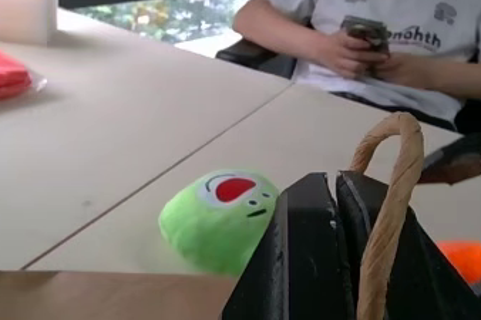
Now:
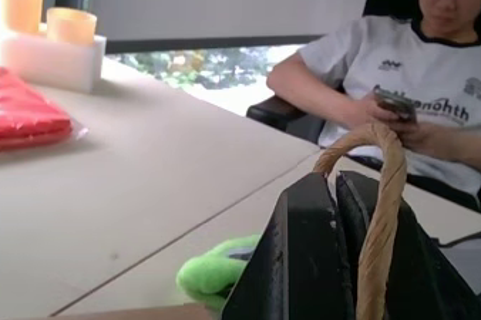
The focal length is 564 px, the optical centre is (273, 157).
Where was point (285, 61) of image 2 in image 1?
[250, 2]
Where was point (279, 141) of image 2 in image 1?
[250, 78]
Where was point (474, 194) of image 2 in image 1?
[451, 120]
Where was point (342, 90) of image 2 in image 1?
[310, 26]
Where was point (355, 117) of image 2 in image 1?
[326, 51]
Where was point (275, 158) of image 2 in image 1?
[247, 95]
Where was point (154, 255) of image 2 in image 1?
[128, 198]
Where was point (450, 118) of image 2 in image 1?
[422, 46]
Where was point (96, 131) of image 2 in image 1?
[56, 81]
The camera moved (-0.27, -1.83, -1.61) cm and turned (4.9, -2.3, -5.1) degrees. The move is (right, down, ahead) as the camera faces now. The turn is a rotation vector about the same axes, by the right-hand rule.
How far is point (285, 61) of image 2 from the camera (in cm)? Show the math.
Match in image 1: (250, 2)
Lens distortion: small
Without the rotation = (250, 2) rotated by (-4.9, 2.3, 5.1) degrees = (284, 52)
Disparity in y = 52 - 61 = -9 px, too small to triangulate
Depth by eye ≈ 124.5 cm
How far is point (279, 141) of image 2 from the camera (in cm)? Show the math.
Match in image 1: (250, 78)
Lens distortion: small
Without the rotation = (250, 78) rotated by (-4.9, 2.3, 5.1) degrees = (278, 126)
Disparity in y = 126 - 141 = -15 px
Pixels from centre = 126 - 157 = -31 px
Depth = (focal length * move down - pixels from centre * move ahead) / disparity = (564 * (-1.83) - (-31) * (-1.61)) / (-15) = (-1032.12 - 49.91) / (-15) = -1082.03 / (-15) = 72.1 cm
